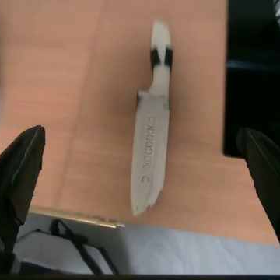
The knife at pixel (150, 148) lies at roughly 31.2 cm from the camera.
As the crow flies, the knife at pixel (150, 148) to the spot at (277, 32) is 25.5 cm.
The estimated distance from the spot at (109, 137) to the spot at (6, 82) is 18.6 cm.
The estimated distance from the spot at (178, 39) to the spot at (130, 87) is 10.7 cm.
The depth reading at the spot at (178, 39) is 38.0 cm.
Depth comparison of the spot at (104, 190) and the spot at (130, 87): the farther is the spot at (130, 87).
